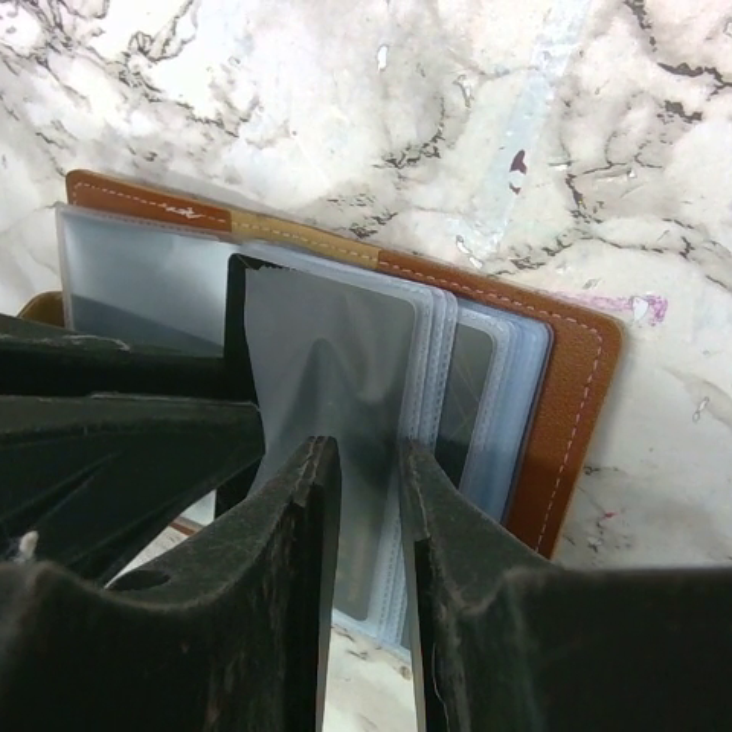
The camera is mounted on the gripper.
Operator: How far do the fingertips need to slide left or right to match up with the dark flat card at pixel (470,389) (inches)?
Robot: right by 0.9
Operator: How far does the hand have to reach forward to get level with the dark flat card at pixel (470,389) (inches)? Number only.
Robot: 0.3
